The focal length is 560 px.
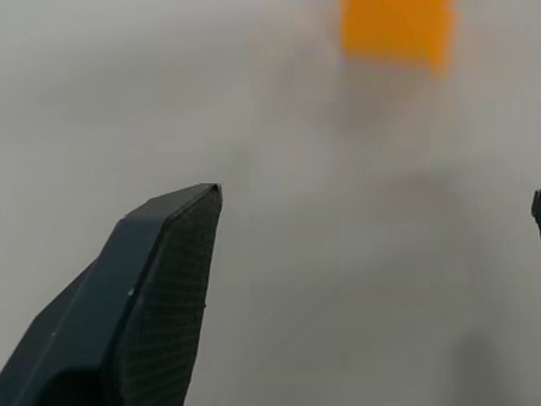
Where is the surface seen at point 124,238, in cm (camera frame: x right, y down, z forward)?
(-1.9, 0.5, 7.4)

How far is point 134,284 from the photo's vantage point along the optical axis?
68 millimetres

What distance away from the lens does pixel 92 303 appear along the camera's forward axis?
0.07 metres

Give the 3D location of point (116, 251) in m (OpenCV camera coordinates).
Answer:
(-0.019, 0.006, 0.072)

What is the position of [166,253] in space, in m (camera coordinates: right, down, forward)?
(-0.013, 0.006, 0.075)

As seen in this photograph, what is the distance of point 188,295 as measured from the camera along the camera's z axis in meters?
0.09

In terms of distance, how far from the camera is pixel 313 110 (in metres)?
0.16

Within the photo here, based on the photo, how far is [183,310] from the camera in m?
0.08

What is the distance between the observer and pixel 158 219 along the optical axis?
0.254 feet

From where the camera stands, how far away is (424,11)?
15.0cm

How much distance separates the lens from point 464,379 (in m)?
0.10

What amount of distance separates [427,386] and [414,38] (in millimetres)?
100

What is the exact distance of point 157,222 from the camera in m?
0.08
